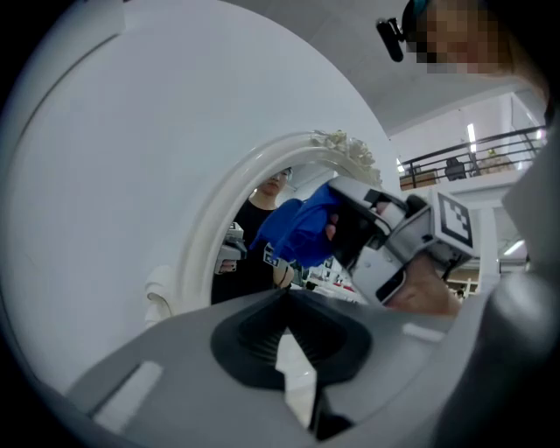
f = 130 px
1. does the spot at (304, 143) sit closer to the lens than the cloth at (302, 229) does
no
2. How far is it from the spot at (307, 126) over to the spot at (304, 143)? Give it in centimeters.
6.1
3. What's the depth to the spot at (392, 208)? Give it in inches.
4.7
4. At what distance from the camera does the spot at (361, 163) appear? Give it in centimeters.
30.2
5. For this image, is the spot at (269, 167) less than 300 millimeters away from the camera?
yes
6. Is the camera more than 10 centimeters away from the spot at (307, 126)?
yes
